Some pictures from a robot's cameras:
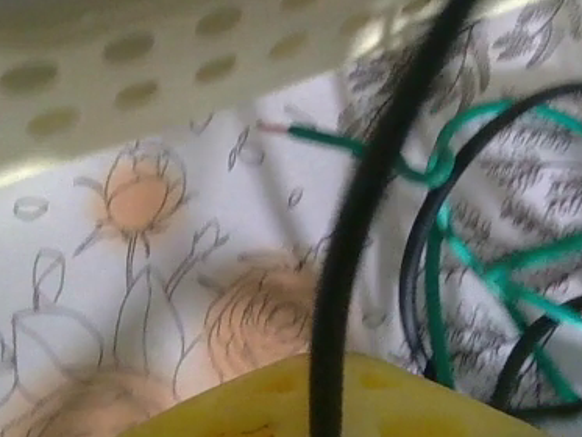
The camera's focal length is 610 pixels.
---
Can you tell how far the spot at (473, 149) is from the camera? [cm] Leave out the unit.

13.8

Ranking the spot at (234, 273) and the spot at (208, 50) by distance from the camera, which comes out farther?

spot at (234, 273)

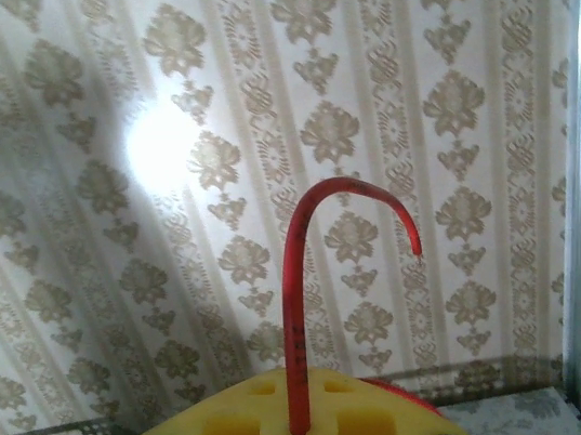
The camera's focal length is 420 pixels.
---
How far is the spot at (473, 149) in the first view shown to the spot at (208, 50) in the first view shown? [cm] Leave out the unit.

6.8

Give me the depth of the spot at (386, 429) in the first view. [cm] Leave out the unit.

7.2

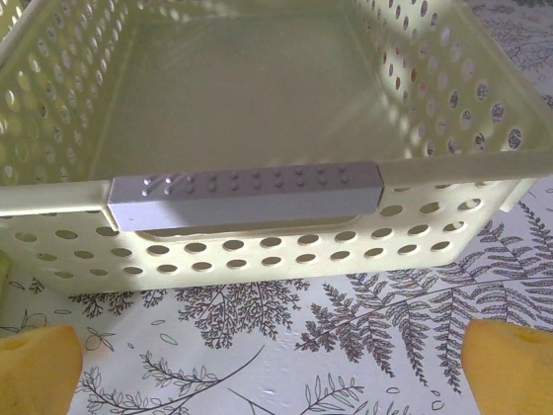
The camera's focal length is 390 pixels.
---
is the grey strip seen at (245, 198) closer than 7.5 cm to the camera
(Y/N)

N.

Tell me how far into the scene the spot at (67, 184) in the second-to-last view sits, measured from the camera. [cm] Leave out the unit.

51.4

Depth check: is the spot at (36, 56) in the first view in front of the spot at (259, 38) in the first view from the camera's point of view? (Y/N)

Y.

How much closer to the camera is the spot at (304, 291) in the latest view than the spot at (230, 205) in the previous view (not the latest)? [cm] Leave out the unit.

34.1

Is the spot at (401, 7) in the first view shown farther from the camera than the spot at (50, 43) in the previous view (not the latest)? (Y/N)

N.

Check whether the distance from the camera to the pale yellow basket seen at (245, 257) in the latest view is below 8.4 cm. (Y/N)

N.

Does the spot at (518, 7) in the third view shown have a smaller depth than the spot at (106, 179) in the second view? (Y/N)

Y.

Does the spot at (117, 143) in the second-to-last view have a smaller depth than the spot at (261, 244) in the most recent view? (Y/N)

N.

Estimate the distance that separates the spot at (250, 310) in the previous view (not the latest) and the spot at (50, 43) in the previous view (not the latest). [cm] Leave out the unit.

39.3

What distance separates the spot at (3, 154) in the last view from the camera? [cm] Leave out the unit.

15.2

